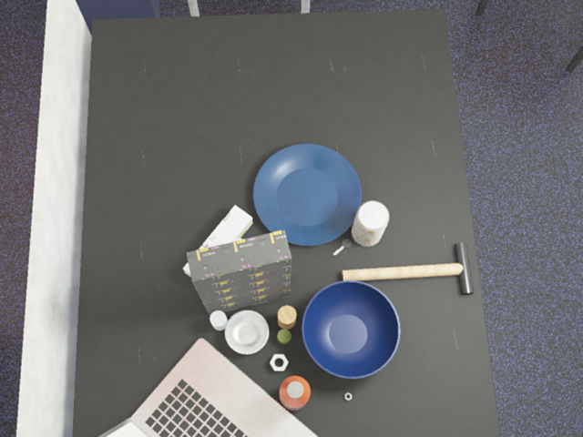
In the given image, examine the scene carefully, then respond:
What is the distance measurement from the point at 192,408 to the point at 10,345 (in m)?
1.029

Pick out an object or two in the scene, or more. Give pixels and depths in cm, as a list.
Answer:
- can (370, 223): 145.2 cm
- cylinder (219, 320): 146.0 cm

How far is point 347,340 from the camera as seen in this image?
149.6cm

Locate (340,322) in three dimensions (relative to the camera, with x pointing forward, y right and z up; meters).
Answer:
(1.507, 0.102, -0.219)

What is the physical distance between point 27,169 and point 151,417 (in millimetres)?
1273

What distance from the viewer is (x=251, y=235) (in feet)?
5.146

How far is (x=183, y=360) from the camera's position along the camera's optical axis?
1470mm

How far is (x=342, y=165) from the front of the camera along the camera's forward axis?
1603 mm

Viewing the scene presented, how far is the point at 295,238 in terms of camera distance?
1549 mm

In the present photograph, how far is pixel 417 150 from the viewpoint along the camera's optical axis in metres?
1.637

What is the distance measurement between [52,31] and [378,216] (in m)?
0.784

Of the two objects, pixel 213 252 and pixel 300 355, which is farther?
pixel 300 355

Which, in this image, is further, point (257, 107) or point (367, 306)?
point (257, 107)

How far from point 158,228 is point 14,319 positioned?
3.076 ft

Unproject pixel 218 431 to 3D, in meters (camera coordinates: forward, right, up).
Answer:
(1.427, -0.146, -0.425)

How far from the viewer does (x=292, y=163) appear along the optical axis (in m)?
1.613

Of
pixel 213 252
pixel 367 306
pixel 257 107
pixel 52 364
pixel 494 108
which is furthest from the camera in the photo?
pixel 494 108

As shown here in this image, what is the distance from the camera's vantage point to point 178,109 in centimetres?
166.1
